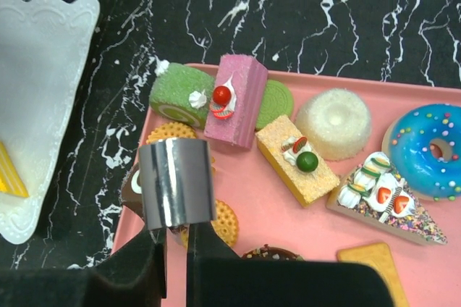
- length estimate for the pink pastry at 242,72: 6.5 cm.
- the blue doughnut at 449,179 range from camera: 20.2 cm.
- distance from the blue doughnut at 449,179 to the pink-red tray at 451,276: 7.1 cm.
